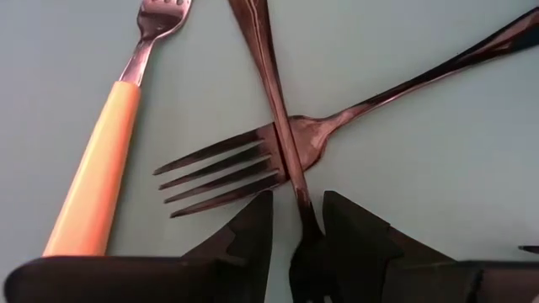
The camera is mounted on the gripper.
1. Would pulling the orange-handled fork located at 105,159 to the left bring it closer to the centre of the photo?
no
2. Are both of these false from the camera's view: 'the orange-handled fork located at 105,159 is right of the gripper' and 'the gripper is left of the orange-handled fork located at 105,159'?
yes
